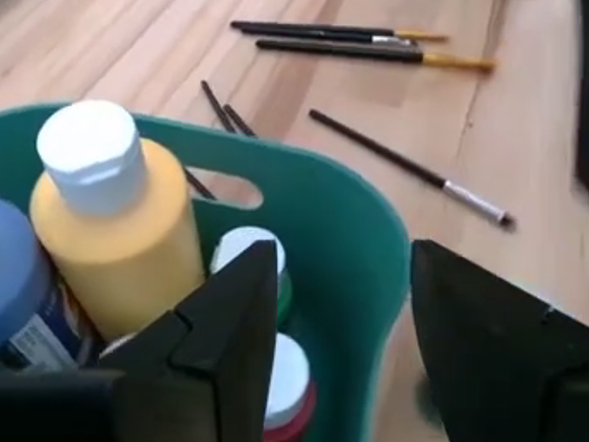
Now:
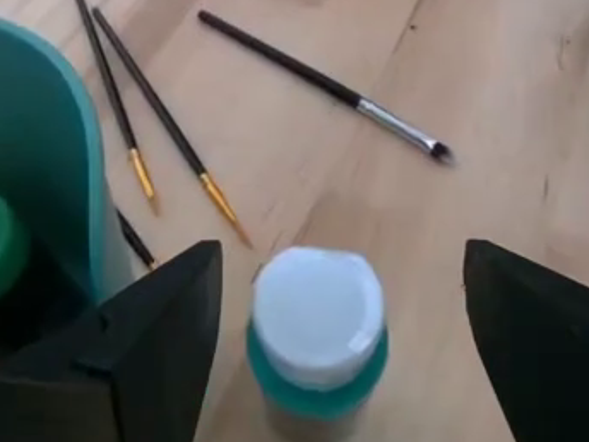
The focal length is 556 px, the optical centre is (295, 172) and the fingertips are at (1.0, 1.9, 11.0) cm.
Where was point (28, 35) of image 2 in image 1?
[329, 160]
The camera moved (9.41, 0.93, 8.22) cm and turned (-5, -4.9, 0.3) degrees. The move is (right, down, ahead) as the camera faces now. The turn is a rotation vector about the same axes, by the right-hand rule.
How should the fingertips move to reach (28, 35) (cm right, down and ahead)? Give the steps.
In image 1: (329, 160)
Lens distortion: small
Corrected for the turn = (329, 160) rotated by (5, 4.9, -0.3) degrees = (377, 111)
Disparity in x = 377 - 28 = 349 px
Pixels from centre = 377 - 295 = 82 px
Depth = (focal length · move right - pixels from centre · move ahead) / disparity = (556 · 9.41 - 82 · 8.22) / 349 = (5231.96 - 674.04) / 349 = 4557.92 / 349 = 13.1 cm
Right of the camera = (x - centre x) · depth / focal length = (28 - 295) · 13.1 / 556 = -6.3 cm
Down from the camera = (y - centre y) · depth / focal length = (35 - 172) · 13.1 / 556 = -3.2 cm
Offset = (right, down, depth) - fingertips = (-6.3, -3.2, 13.1) - (1.0, 1.9, 11.0) = (-7.3, -5.1, 2.1) cm
Between the fingers? no
